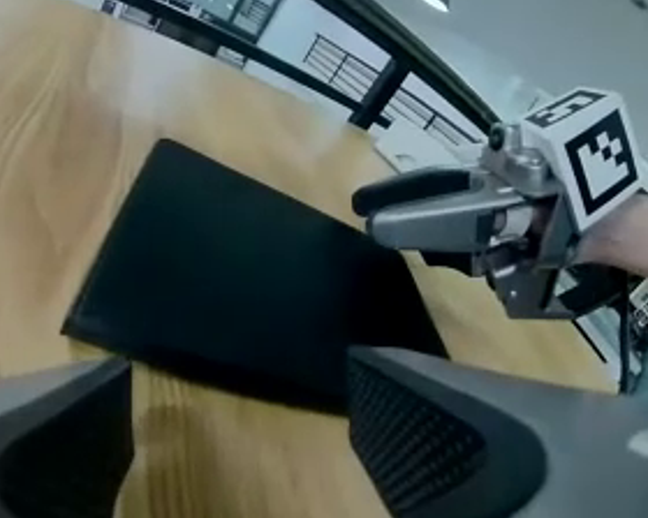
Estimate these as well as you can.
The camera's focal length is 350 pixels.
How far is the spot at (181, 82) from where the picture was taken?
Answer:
347 mm
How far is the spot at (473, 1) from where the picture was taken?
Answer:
4668 mm
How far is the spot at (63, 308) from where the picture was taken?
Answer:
109 mm
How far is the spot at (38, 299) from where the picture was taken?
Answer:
103 mm
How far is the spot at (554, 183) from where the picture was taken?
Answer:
217 mm
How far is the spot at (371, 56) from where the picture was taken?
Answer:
6405 mm
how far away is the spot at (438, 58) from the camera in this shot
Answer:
884 mm
